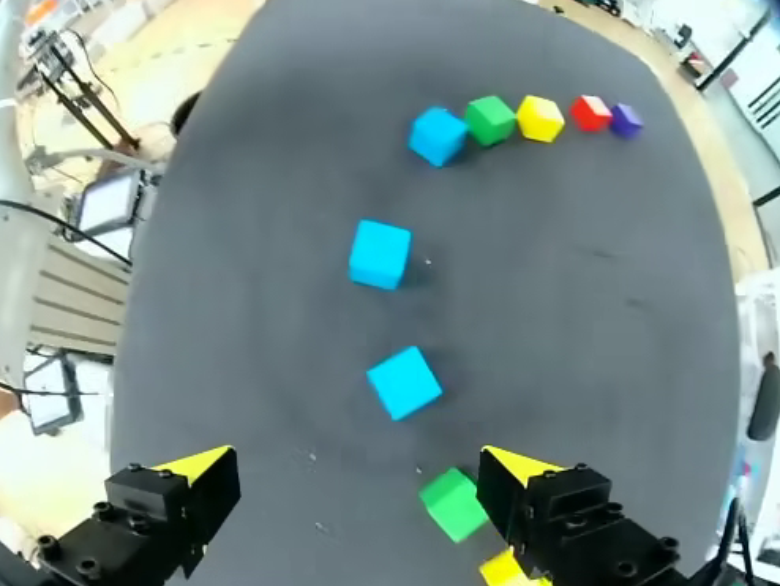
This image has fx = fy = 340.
**I need the blue cube located at (403, 381) at the yellow cube located at (540, 120). Do I move it left or right in the picture?**
Right

**Quick one: the blue cube located at (403, 381) narrower than 0.043 meters?**
Yep

**As seen in the frame, should the green cube located at (449, 496) be carried up or down to reach the blue cube located at (403, 381)?**
Up

